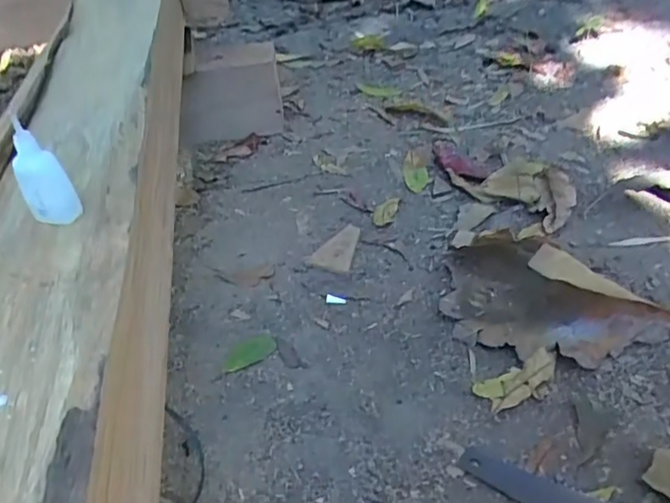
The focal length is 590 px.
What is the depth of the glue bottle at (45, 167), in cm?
48.1
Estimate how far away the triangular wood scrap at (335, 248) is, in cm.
111.3
